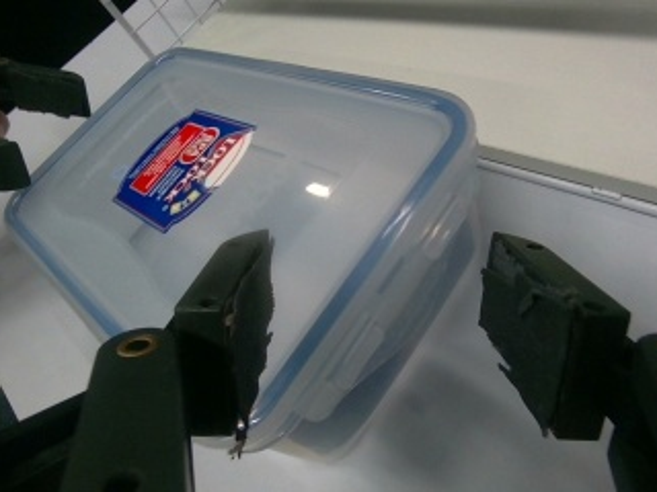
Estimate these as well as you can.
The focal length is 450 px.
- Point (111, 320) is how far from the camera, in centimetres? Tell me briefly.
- From the viewpoint of this photo, point (111, 320) is 14.2 cm away.
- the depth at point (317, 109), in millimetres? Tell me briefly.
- In this image, the depth of point (317, 109) is roughly 160 mm.
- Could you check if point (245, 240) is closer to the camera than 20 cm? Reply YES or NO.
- YES
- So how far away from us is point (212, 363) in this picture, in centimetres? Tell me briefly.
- Measured from the camera, point (212, 363) is 7.2 cm away.
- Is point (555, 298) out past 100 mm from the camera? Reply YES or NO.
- NO
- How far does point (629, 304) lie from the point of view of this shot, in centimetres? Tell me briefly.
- Point (629, 304) has a depth from the camera of 14.9 cm.
